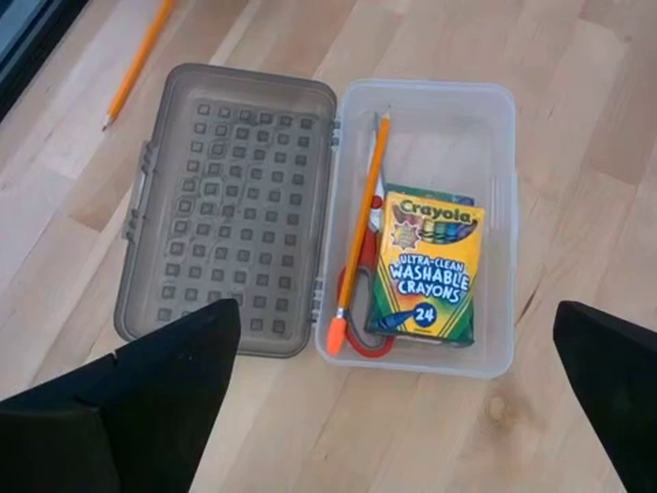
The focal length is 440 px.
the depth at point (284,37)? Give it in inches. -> 16.0
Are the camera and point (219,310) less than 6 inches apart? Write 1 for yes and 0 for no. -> 1
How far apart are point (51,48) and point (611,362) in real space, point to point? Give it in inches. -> 20.0
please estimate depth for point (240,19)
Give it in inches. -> 16.4
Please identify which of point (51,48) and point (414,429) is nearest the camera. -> point (414,429)
